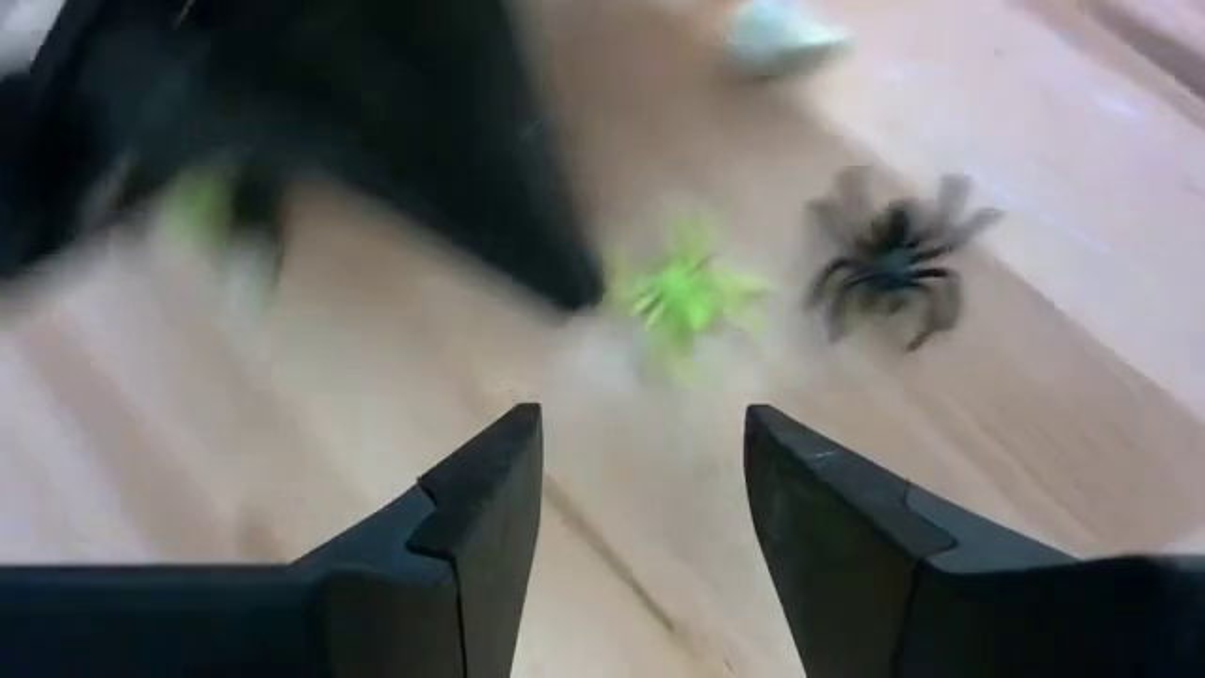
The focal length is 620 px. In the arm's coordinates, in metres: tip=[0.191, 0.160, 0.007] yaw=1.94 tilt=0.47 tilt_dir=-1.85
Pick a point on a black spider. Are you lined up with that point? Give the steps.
Black spider: at (885, 272)
Spot straight below the gripper: (682, 419)
Error right in the picture ≈ 0.038 m
Error up in the picture ≈ 0.031 m
Picture right, in the arm's axes = (cos(yaw), sin(yaw)) = (cos(1.94), sin(1.94)) = (-0.361, 0.933)
Picture up, in the arm's axes = (-sin(yaw), cos(yaw)) = (-0.933, -0.361)
Move = error right * picture right + error up * picture up = 0.038 * (-0.361, 0.933) + 0.031 * (-0.933, -0.361) = (-0.043, 0.024) m
Goal = tip + move = (0.191, 0.160) + (-0.043, 0.024) = (0.148, 0.184) m
Length of the move = sqrt((-0.043)^2 + 0.024^2) = 0.049 m
Lined up (within 0.02 m)? 0.049 >= 0.02, so no
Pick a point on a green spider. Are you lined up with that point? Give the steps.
Green spider: at (691, 298)
Spot straight below the gripper: (682, 419)
Error right in the picture ≈ 0.002 m
Error up in the picture ≈ 0.025 m
Picture right, in the arm's axes = (cos(yaw), sin(yaw)) = (cos(1.94), sin(1.94)) = (-0.361, 0.933)
Picture up, in the arm's axes = (-sin(yaw), cos(yaw)) = (-0.933, -0.361)
Move = error right * picture right + error up * picture up = 0.002 * (-0.361, 0.933) + 0.025 * (-0.933, -0.361) = (-0.024, -0.007) m
Goal = tip + move = (0.191, 0.160) + (-0.024, -0.007) = (0.167, 0.153) m
Length of the move = sqrt((-0.024)^2 + (-0.007)^2) = 0.025 m
Lined up (within 0.02 m)? 0.025 >= 0.02, so no
